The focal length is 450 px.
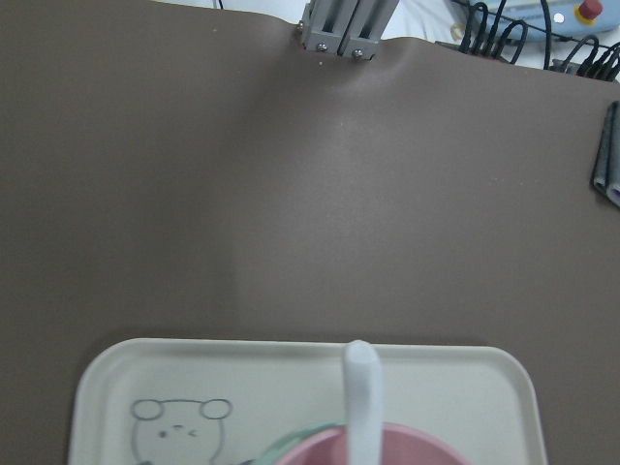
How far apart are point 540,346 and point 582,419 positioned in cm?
6.2

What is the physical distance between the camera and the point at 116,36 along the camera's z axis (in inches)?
14.15

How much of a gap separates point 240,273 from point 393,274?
117 mm

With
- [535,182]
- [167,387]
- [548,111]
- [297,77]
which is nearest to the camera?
[167,387]

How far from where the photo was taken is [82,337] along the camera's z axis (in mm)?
281

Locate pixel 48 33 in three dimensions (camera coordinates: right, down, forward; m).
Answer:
(-0.202, -0.156, 0.346)

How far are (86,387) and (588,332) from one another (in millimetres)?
377

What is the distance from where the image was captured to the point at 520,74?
0.46m

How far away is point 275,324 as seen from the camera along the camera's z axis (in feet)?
1.03

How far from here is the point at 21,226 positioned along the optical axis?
11.61 inches

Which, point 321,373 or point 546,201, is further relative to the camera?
point 546,201

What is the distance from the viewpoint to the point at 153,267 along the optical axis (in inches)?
12.05

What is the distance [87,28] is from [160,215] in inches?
6.66

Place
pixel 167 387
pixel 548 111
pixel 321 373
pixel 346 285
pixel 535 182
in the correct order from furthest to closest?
1. pixel 548 111
2. pixel 535 182
3. pixel 346 285
4. pixel 321 373
5. pixel 167 387

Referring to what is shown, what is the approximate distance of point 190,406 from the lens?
0.924 ft

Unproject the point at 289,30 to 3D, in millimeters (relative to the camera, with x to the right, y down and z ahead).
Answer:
(-19, -180, 397)

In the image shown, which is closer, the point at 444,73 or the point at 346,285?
the point at 346,285

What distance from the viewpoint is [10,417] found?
258 millimetres

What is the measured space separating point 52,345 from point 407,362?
0.769 feet

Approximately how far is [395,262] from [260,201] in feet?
0.38

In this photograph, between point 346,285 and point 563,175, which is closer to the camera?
point 346,285

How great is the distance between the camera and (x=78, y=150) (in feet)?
1.05

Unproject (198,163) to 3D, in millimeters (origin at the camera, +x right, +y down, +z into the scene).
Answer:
(-85, -54, 339)
